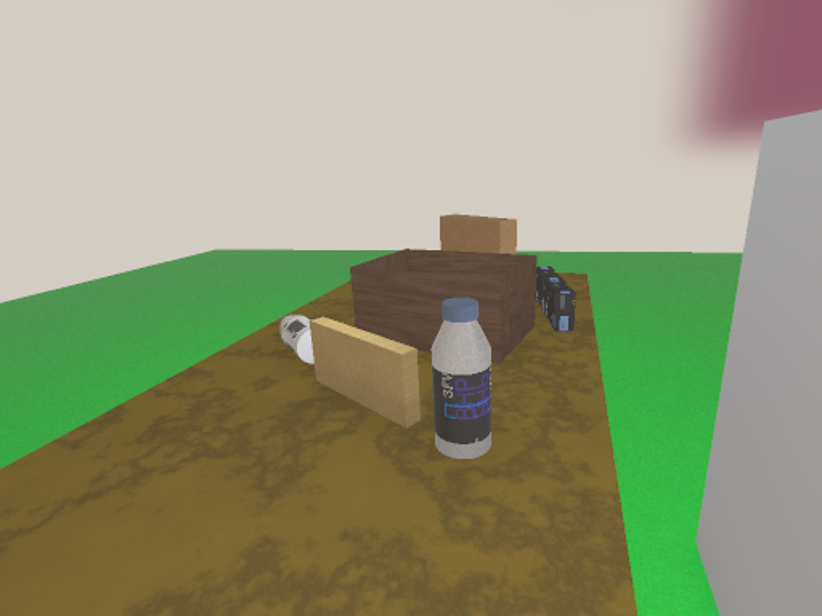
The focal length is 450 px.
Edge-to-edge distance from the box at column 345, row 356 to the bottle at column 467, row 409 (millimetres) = 30
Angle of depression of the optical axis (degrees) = 17
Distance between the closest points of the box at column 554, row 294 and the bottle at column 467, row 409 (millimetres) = 298
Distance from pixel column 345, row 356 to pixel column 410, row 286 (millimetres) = 162
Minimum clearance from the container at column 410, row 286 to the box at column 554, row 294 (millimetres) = 25
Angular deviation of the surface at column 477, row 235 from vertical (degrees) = 0
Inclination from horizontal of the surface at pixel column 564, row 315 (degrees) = 90
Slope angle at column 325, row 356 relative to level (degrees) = 90
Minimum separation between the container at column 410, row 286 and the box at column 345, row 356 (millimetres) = 119
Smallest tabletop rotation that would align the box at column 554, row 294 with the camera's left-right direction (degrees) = 84
